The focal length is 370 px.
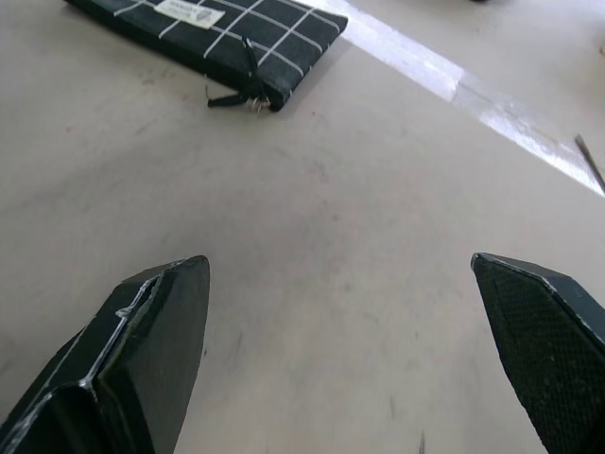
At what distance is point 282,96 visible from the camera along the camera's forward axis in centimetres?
23.1

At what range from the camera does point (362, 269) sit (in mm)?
190

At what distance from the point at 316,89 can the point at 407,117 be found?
0.068 meters

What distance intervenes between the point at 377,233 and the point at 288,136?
82 millimetres

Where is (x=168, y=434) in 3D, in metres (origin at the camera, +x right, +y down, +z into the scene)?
(-0.024, 0.039, 0.069)

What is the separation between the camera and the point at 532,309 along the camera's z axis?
7.4 cm

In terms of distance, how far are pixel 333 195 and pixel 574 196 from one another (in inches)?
6.50

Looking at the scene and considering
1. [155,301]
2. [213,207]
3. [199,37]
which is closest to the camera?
[155,301]

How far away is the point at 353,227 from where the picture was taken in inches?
7.98

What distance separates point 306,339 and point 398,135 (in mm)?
152

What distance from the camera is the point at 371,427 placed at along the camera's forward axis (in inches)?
5.87

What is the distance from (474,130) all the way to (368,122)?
0.080 meters

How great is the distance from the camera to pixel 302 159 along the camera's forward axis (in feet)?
0.732

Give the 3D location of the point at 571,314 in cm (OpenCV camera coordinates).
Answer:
(4.8, 1.5, 6.5)

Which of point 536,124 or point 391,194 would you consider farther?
point 536,124

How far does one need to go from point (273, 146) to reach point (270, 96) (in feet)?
0.113

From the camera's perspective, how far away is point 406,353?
0.548ft

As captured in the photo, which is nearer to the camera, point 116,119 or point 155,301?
point 155,301

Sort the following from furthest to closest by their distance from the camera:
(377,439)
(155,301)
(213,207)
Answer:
(213,207), (377,439), (155,301)

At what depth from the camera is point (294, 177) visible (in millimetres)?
215

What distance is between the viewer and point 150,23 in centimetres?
24.7

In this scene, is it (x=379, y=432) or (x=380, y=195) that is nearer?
(x=379, y=432)

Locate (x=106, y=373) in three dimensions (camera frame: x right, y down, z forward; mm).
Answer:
(-29, 22, 56)
